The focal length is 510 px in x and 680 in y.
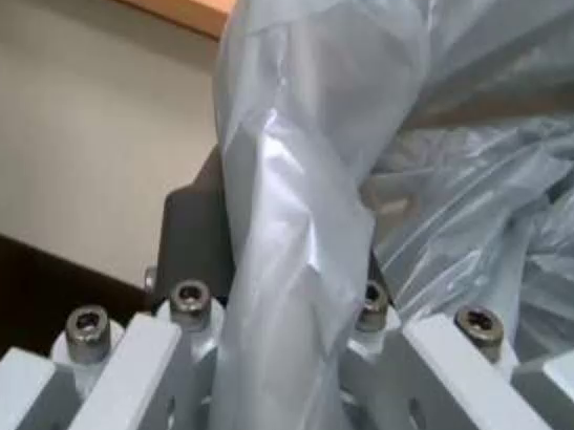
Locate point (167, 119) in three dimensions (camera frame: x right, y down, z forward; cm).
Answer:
(-7.6, -4.6, 31.6)

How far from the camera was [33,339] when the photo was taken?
58.6cm

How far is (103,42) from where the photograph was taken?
0.973ft

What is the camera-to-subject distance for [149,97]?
31.0cm

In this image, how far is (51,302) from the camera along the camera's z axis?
2.090 feet

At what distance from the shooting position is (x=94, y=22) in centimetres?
29.2

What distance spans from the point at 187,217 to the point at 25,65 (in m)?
0.235

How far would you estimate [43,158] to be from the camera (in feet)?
1.040

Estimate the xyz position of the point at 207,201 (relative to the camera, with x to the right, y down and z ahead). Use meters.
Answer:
(-0.020, -0.002, 0.126)

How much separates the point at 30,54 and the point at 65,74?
2.4cm

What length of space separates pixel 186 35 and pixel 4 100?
123 mm

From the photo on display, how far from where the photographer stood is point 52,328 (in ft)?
2.007

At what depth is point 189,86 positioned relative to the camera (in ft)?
1.018

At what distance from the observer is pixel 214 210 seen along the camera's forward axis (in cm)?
12.4

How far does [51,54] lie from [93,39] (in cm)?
2.8

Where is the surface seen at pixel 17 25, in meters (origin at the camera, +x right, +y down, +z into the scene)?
(-0.165, -0.087, 0.289)
